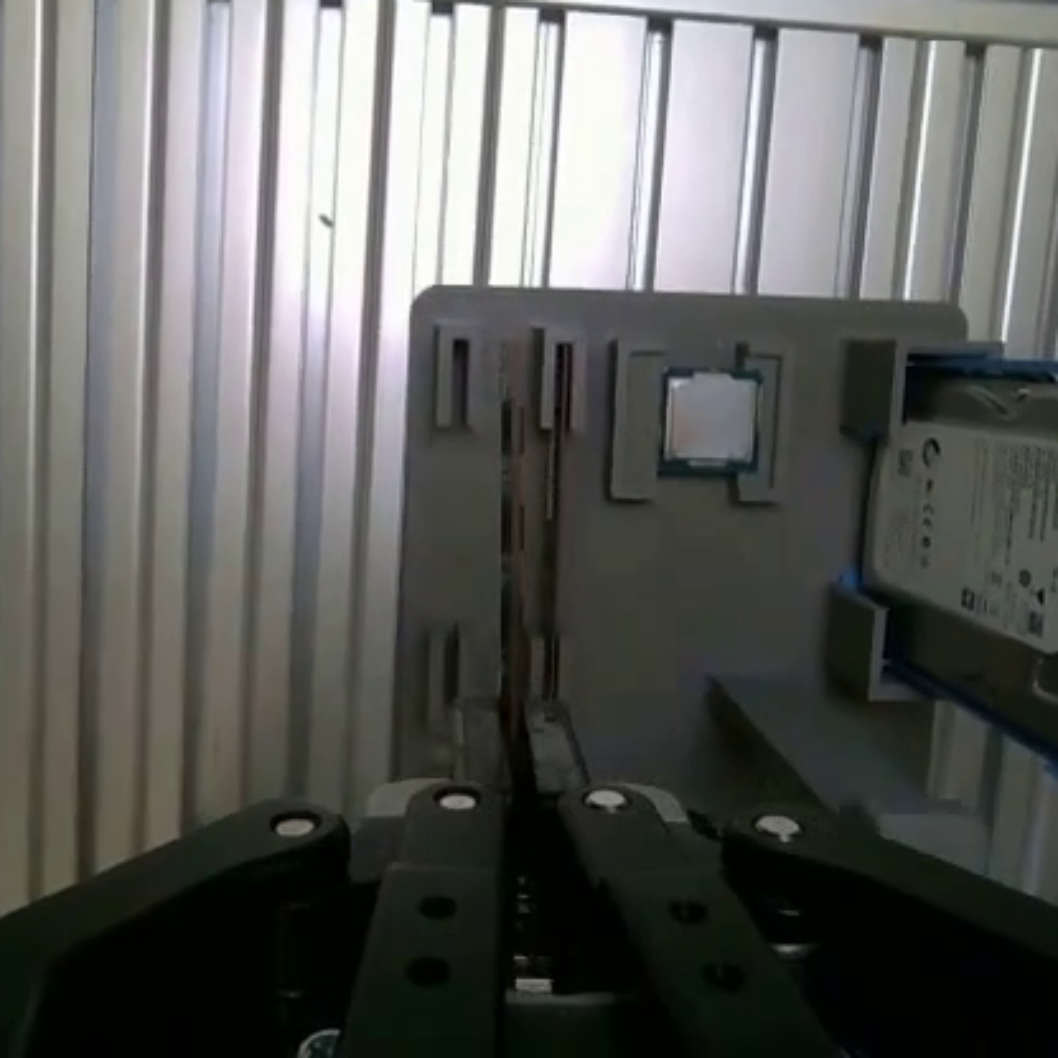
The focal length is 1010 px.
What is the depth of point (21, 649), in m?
0.378
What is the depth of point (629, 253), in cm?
36.8
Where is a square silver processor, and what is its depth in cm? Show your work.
Location: (713, 408)
Opposite edges: (712, 372), (712, 469)
Apparent size = 469 - 372 = 97 px
Real size ≈ 3.4 cm
Distance = focal length · real size / apparent size = 1010 · 3.4 / 97 = 35.4 cm
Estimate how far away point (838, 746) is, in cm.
31.2
